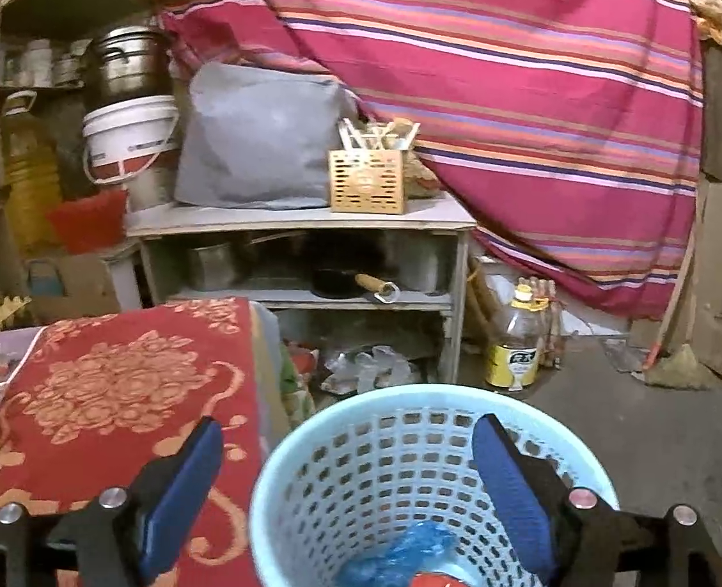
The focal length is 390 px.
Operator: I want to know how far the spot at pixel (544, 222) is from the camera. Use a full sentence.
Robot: The camera sees the spot at pixel (544, 222) at a depth of 109.1 cm.
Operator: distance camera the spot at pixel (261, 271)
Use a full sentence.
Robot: Looking through the camera, the spot at pixel (261, 271) is about 104.4 cm away.
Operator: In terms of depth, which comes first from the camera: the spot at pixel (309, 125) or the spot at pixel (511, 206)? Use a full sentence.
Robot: Of the spot at pixel (309, 125) and the spot at pixel (511, 206), nearest the camera position is the spot at pixel (309, 125).
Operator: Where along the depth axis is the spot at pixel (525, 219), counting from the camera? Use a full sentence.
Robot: The z-distance from the camera to the spot at pixel (525, 219) is 109.1 cm.
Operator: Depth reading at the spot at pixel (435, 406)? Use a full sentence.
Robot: Seen from the camera, the spot at pixel (435, 406) lies at a depth of 33.6 cm.
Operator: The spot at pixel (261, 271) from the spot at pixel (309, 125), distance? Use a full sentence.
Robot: The actual distance between the spot at pixel (261, 271) and the spot at pixel (309, 125) is close to 42.9 cm.
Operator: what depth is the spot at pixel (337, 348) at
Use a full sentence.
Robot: By my estimate, the spot at pixel (337, 348) is 104.3 cm from the camera.
